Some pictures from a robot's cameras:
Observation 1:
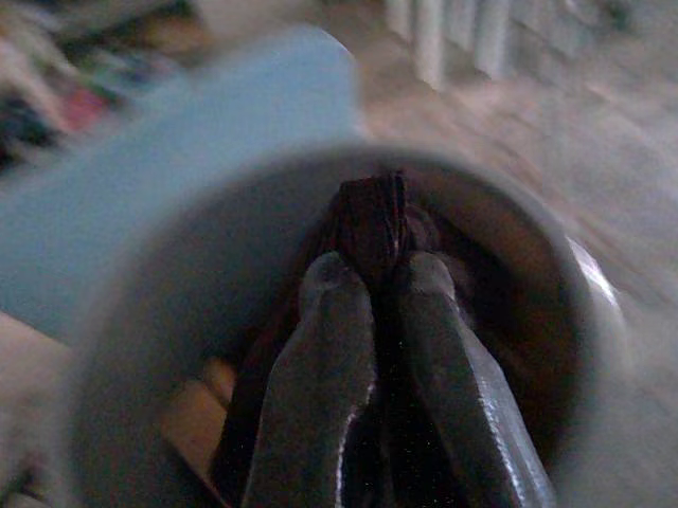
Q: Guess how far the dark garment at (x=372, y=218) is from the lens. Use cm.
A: 9.6
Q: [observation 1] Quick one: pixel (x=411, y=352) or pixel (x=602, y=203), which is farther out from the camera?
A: pixel (x=602, y=203)
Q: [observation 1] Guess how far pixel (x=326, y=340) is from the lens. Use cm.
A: 6.4
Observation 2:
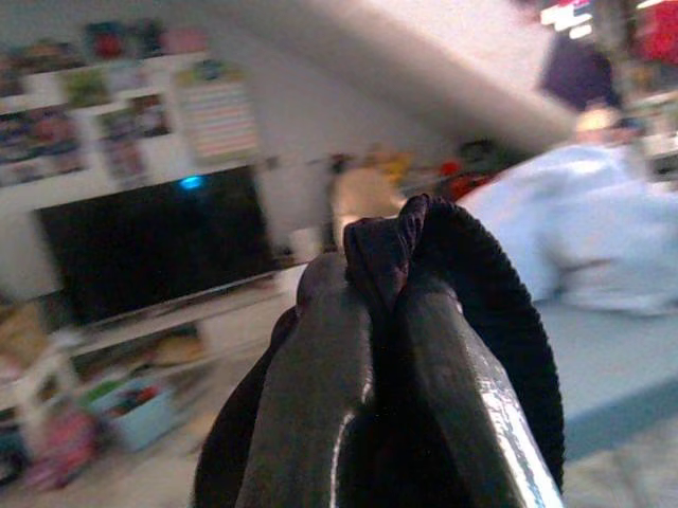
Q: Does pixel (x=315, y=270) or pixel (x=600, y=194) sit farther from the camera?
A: pixel (x=600, y=194)
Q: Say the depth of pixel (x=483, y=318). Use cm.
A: 10.5
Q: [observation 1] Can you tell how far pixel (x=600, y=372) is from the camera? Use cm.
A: 18.9
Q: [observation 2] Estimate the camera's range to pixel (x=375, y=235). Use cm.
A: 8.3
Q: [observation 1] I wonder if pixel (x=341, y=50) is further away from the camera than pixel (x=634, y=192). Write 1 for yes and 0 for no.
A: 0
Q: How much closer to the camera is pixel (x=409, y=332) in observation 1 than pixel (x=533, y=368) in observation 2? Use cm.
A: 3.7
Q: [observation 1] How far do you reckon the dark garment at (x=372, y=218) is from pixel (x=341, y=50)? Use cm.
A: 35.5
